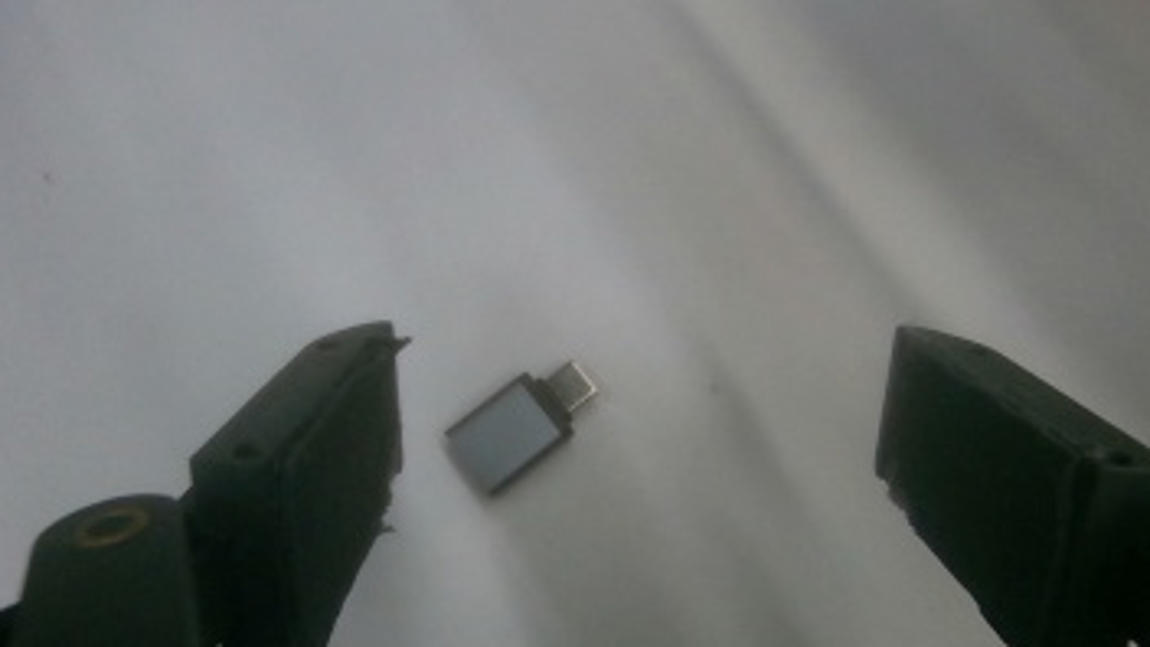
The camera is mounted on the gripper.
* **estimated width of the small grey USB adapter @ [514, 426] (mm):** 14
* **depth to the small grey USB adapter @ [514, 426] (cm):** 12.8
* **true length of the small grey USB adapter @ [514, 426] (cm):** 2.8
